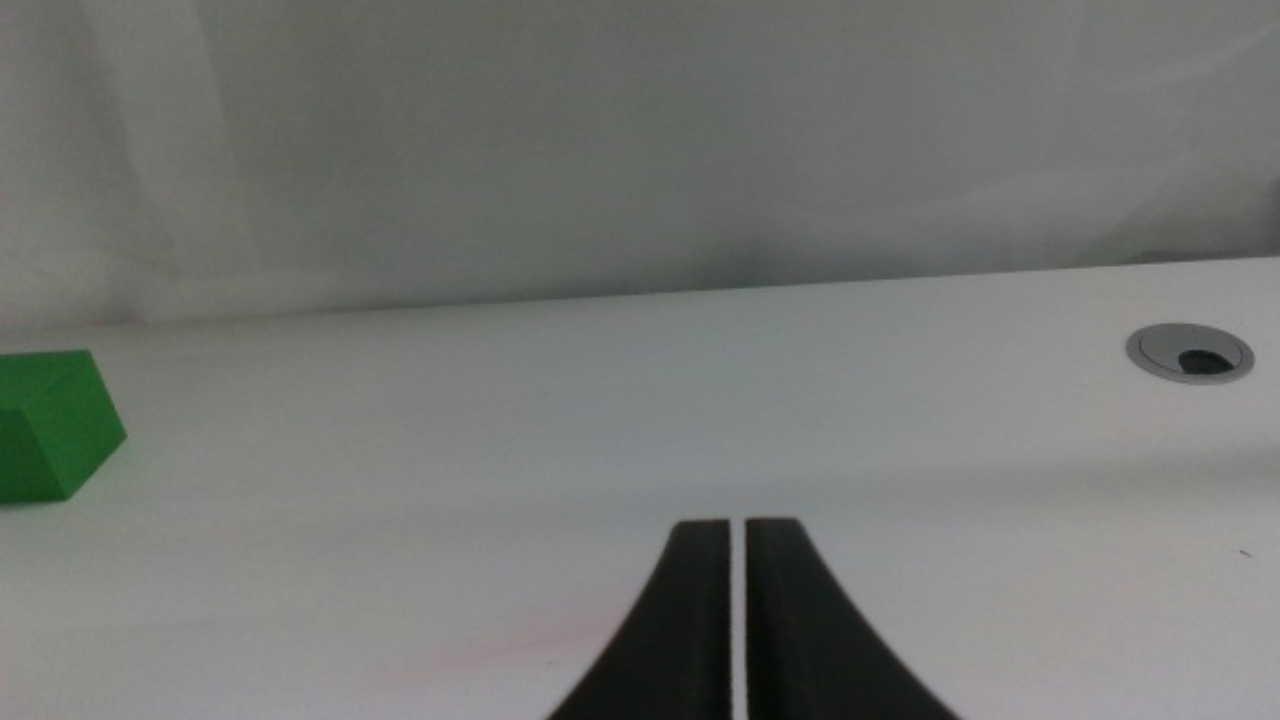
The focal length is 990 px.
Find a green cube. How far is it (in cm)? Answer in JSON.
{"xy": [60, 428], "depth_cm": 44.6}
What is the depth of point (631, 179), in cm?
56.9
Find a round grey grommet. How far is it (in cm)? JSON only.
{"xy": [1192, 353], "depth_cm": 48.3}
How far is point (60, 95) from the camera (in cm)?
54.1
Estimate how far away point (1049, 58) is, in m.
0.550
